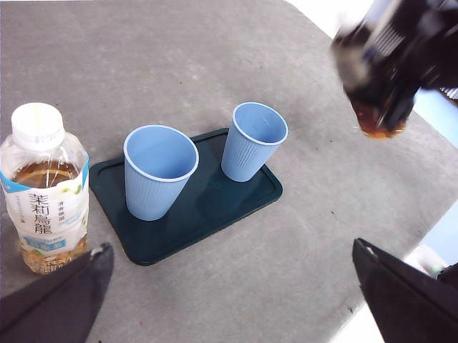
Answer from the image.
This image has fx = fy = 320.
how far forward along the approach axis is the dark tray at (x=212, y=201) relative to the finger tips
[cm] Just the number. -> 33.3
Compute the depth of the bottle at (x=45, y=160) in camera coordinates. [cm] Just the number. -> 23.4
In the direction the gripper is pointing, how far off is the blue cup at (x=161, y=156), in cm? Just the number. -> 29.2
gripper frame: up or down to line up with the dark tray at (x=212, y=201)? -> down
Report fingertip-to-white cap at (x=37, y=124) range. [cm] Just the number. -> 17.4
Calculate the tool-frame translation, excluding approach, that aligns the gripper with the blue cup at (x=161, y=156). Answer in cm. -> left by 9.5 and down by 5.7
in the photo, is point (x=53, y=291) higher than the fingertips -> no
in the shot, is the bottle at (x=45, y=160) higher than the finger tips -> yes
